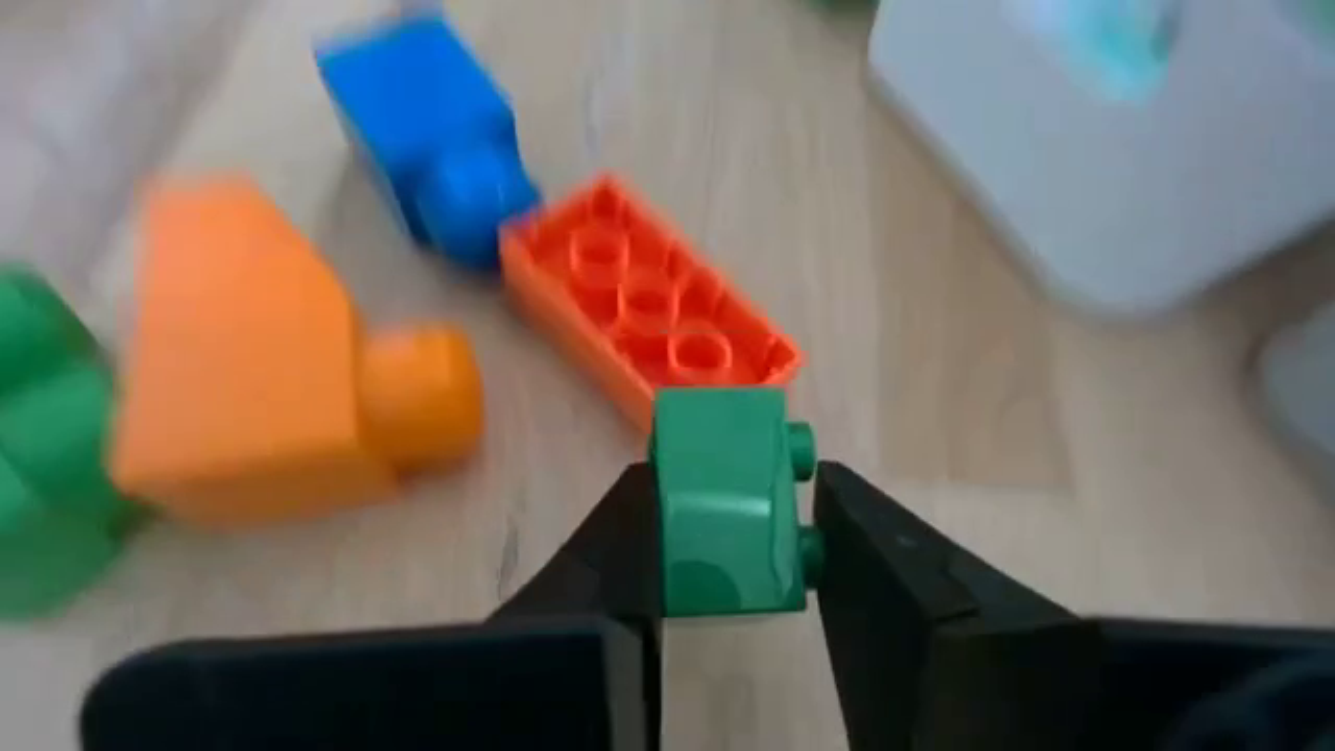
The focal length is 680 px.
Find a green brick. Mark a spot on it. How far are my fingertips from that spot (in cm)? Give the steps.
Where the fingertips would meet: at (738, 494), depth ≈ 10.9 cm
Green brick: at (731, 451), depth ≈ 9.7 cm
Forward = object depth - fingertip depth = 9.7 - 10.9 = -1.2 cm
Right of the fingertips ≈ -0.2 cm
Down from the fingertips ≈ -0.8 cm
Distance = sqrt(forward^2 + right^2 + down^2) = sqrt((-1.2)^2 + (-0.2)^2 + (-0.8)^2) = 1.5 cm
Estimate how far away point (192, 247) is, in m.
0.128
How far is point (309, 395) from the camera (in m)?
0.117
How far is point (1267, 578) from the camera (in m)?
0.153
